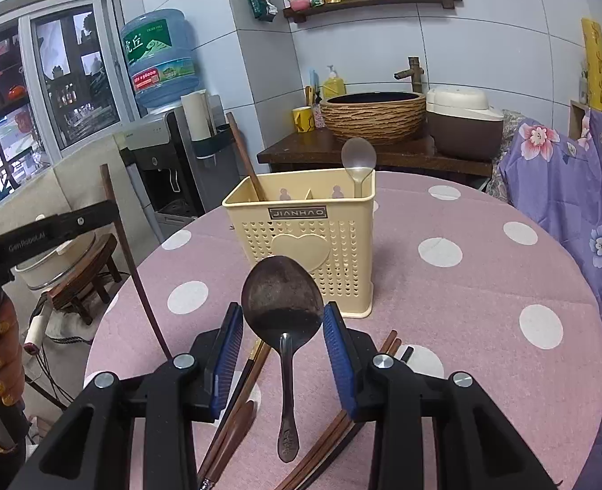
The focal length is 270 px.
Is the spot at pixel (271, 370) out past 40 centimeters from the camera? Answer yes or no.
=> no
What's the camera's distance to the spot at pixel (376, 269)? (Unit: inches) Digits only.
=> 14.5
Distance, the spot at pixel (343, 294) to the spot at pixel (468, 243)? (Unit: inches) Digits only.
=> 9.3
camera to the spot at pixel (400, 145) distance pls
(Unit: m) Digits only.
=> 0.778
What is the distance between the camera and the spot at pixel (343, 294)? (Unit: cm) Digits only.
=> 29.3
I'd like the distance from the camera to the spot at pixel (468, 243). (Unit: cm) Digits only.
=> 37.1
